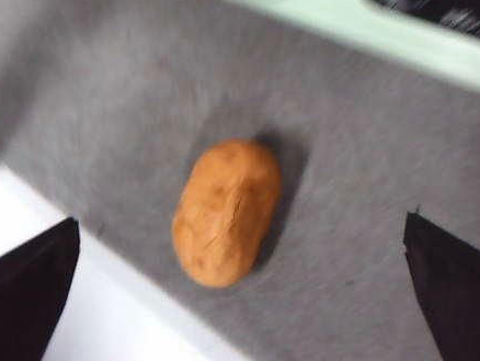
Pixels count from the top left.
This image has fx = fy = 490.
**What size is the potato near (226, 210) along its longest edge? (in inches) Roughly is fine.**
4 in

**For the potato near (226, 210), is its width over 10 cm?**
no

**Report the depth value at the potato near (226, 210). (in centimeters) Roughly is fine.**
29 cm

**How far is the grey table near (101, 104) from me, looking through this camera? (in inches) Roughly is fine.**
16 in

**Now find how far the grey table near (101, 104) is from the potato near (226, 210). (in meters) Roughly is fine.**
0.17 m

